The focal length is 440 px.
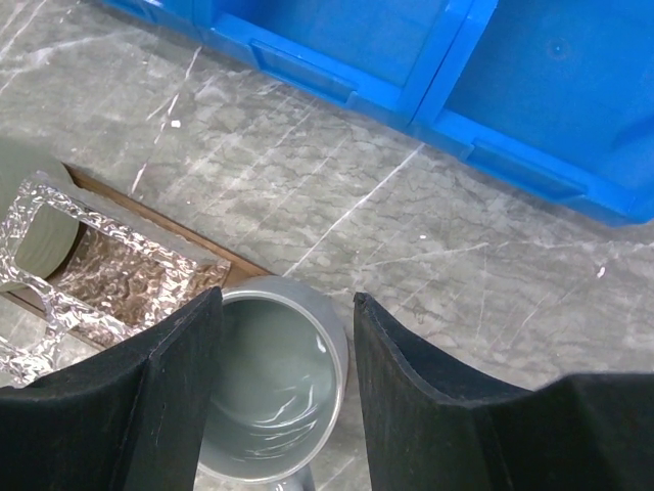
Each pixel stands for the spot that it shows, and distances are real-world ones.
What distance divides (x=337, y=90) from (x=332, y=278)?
0.426 ft

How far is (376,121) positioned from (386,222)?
0.249 feet

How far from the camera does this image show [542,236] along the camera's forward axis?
328mm

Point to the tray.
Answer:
(168, 222)

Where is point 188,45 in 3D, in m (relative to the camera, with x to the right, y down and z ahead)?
(-0.106, -0.153, 0.332)

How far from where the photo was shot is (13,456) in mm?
47

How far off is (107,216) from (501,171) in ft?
0.787

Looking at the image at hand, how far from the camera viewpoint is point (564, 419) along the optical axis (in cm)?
3.4

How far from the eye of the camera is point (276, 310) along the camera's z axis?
28.3cm

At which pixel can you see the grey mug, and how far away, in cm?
(270, 409), 27.9 cm

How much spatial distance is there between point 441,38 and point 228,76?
168 millimetres

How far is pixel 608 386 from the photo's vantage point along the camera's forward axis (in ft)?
0.112

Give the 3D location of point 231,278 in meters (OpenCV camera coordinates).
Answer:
(-0.065, 0.022, 0.298)

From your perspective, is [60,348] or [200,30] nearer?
[60,348]

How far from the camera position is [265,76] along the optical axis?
0.332 metres

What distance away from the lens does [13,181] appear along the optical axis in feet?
0.760

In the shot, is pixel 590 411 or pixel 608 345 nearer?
pixel 590 411

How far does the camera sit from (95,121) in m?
0.328

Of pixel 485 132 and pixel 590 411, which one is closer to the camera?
pixel 590 411
